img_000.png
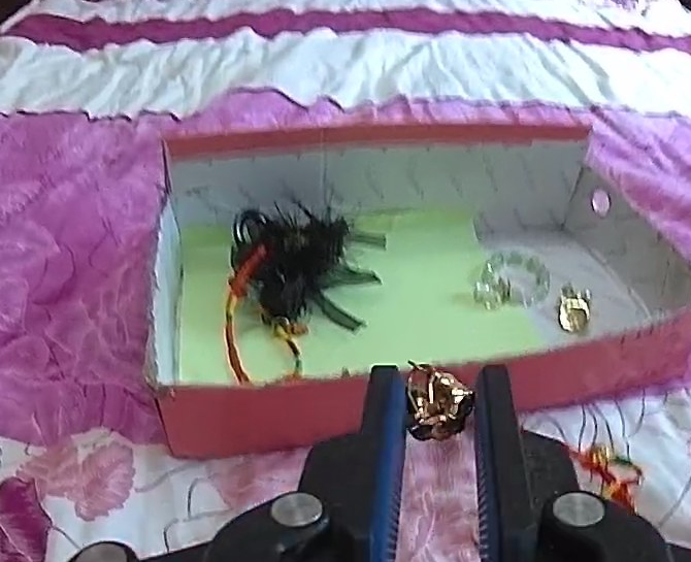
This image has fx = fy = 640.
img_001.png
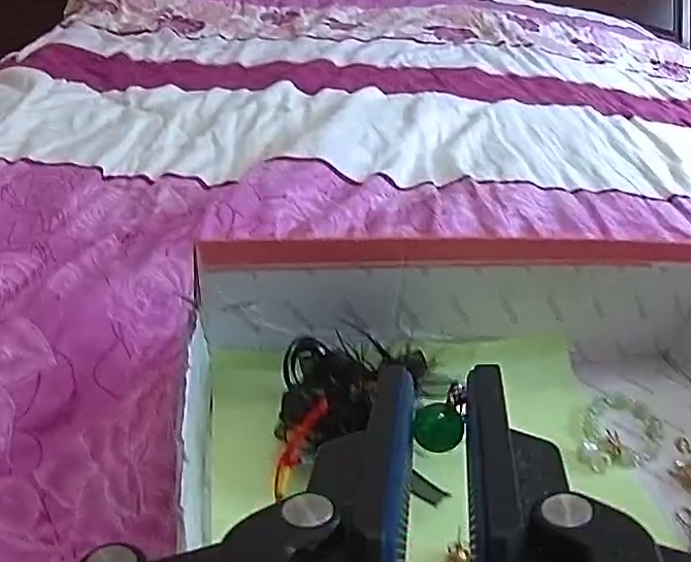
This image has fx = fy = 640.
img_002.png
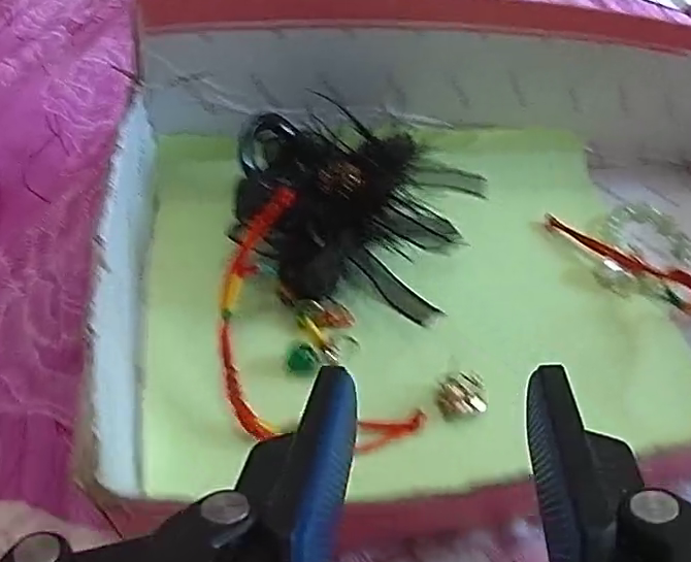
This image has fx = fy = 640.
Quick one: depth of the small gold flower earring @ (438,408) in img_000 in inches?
4.8 in
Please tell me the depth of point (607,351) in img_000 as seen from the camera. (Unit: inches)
10.9 in
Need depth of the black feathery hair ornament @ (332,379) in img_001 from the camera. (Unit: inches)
10.6 in
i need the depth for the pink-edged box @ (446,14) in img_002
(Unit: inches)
8.5 in
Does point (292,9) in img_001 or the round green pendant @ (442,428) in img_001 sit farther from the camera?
point (292,9) in img_001
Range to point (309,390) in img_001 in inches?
10.4 in
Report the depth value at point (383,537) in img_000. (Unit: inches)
3.1 in
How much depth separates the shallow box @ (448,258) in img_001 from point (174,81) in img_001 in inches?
19.8 in
